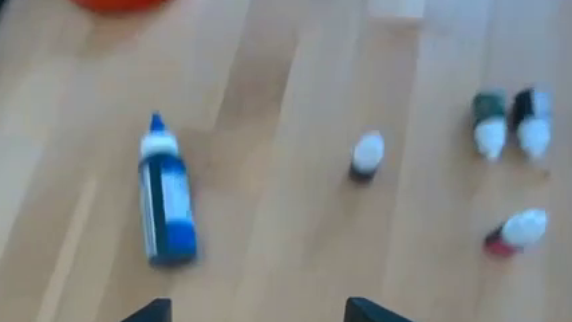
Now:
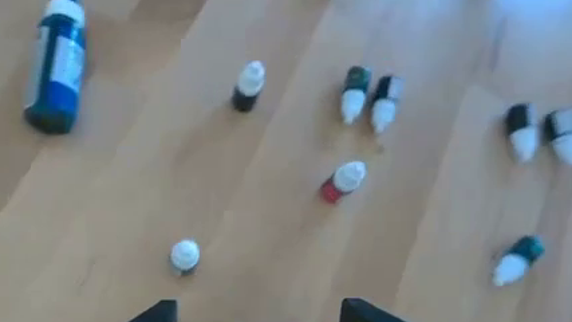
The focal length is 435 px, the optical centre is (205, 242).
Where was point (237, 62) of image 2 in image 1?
[345, 135]
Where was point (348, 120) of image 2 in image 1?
[493, 155]
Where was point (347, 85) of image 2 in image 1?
[477, 116]
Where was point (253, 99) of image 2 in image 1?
[375, 169]
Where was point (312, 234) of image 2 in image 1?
[492, 301]
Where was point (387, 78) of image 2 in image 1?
[525, 94]
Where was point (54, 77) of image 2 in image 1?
[167, 218]
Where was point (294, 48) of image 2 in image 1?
[399, 95]
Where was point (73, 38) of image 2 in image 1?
[173, 171]
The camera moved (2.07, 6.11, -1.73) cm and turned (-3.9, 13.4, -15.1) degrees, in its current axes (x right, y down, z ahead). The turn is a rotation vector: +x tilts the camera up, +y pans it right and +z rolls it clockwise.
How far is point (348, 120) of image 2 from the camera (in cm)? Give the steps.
Same point in image 1: (493, 155)
Lens distortion: small
Corrected for the turn = (493, 155) rotated by (3.9, -13.4, 15.1) degrees = (381, 194)
Disparity in y = 194 - 120 = 74 px
Pixels from centre = 194 - 242 = -48 px
Depth = (focal length · move down - pixels from centre · move ahead) / disparity = (435 · 6.11 - (-48) · (-1.73)) / 74 = (2657.85 - 83.04) / 74 = 2574.81 / 74 = 34.8 cm
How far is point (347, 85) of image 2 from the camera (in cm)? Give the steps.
Same point in image 1: (477, 116)
Lens distortion: small
Corrected for the turn = (477, 116) rotated by (3.9, -13.4, 15.1) degrees = (379, 156)
Disparity in y = 156 - 85 = 71 px
Pixels from centre = 156 - 242 = -86 px
Depth = (focal length · move down - pixels from centre · move ahead) / disparity = (435 · 6.11 - (-86) · (-1.73)) / 71 = (2657.85 - 148.78) / 71 = 2509.07 / 71 = 35.3 cm
